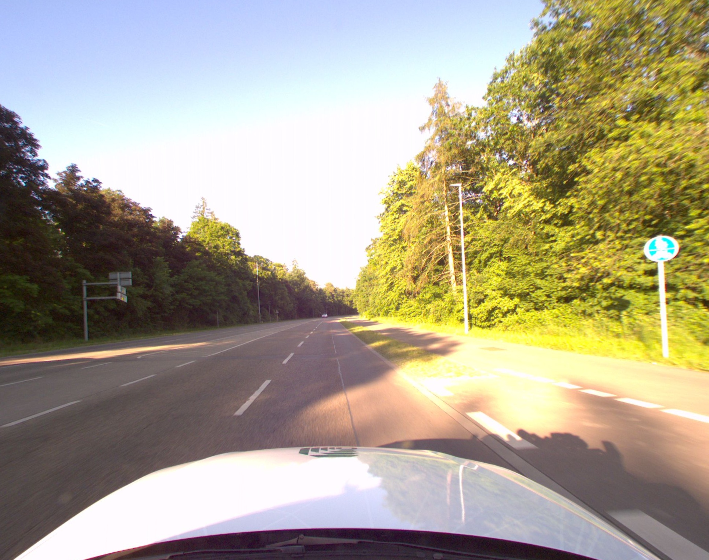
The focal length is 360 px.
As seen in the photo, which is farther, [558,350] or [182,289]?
[182,289]

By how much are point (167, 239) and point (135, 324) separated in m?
13.5

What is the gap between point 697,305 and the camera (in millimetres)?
13602

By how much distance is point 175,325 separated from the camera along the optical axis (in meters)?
40.8

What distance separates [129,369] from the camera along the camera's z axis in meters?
9.89

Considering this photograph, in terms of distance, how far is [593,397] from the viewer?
19.6ft

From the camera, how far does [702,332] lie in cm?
1074

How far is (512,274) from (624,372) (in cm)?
1286

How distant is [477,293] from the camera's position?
837 inches

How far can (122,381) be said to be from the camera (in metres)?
7.90

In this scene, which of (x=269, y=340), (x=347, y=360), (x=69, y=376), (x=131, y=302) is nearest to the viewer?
(x=69, y=376)

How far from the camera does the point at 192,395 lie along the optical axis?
647 centimetres

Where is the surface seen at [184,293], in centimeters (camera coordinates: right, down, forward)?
(-1998, 162, 3997)

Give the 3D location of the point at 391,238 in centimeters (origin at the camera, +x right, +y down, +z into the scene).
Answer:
(407, -472, 4332)

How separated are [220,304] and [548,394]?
183 feet

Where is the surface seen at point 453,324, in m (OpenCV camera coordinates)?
(7.01, 3.22, 26.28)

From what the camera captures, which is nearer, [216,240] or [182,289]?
[182,289]

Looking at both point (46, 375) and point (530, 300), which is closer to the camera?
point (46, 375)

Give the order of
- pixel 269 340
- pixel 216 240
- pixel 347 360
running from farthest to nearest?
pixel 216 240 → pixel 269 340 → pixel 347 360

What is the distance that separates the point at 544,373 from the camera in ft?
27.3

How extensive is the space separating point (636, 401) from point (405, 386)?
3676 mm

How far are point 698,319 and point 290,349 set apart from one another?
45.0 ft

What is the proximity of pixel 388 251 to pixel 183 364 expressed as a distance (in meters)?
35.9
